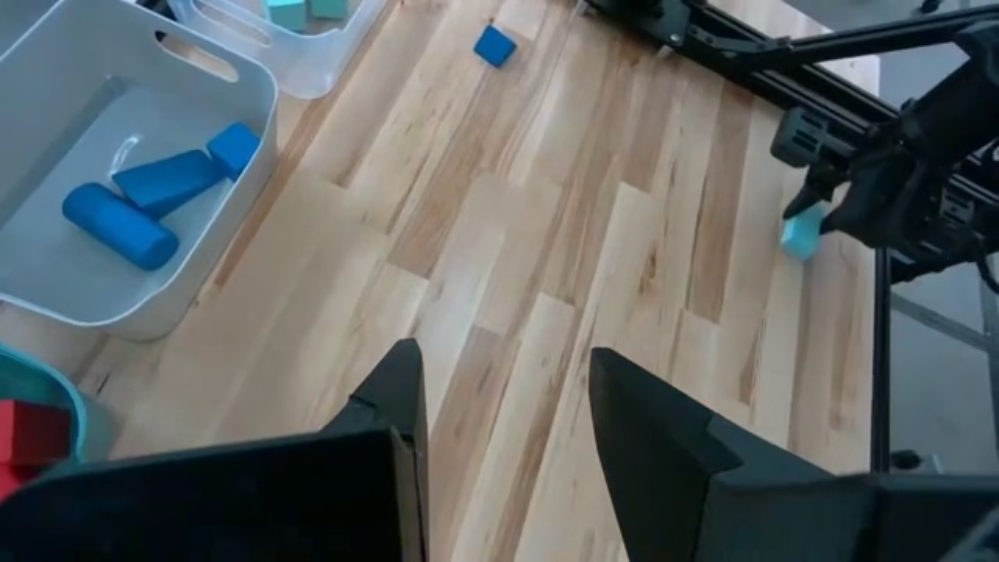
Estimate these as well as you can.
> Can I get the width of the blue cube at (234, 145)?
Around 3.4 cm.
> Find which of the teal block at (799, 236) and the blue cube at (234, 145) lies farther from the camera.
The teal block.
